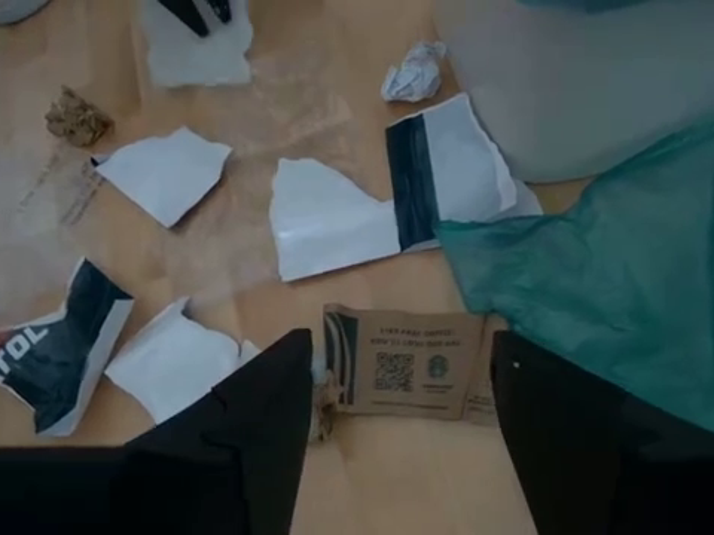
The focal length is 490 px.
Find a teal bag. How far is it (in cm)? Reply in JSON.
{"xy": [659, 283], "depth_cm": 24.9}
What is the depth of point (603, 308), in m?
0.252
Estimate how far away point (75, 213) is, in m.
0.379
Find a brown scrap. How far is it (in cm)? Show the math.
Pixel: (76, 121)
Edges: (65, 138), (89, 103)
Apparent size = √((89 − 65)² + (138 − 103)²) = 42 px
Real size ≈ 3.5 cm
Distance from the camera = focal length × real size / apparent size = 490 × 3.5 / 42 = 40.8 cm
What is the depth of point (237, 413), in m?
0.069
